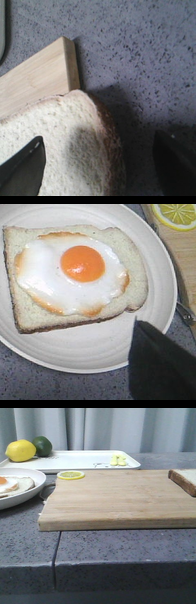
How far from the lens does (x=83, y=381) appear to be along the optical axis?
30.1 centimetres

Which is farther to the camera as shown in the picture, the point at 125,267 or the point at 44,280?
the point at 125,267

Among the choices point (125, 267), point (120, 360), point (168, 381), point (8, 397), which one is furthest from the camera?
point (125, 267)

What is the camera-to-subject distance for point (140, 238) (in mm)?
365

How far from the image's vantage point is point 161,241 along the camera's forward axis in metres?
0.381

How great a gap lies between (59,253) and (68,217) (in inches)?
2.66

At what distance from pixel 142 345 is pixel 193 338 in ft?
0.845

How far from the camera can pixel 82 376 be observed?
0.303 metres

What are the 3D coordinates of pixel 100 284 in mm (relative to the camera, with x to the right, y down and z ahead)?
(3, -16, 320)

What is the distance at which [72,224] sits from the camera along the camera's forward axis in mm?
366

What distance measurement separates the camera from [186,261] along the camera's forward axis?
1.224 feet

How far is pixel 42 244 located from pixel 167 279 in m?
0.127

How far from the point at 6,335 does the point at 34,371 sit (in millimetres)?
38

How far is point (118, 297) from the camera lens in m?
0.324

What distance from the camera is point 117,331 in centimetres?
32.7

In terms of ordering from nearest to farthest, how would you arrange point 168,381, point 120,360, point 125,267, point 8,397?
1. point 168,381
2. point 8,397
3. point 120,360
4. point 125,267

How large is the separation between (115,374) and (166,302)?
0.083 metres

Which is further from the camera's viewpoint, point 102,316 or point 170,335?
point 170,335

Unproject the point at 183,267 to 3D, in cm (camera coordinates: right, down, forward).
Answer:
(8.7, -3.6, 36.9)

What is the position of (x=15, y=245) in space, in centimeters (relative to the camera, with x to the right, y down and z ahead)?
(-7.6, -5.2, 31.5)

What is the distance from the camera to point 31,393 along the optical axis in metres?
0.284

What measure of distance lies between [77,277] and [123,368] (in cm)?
8.8
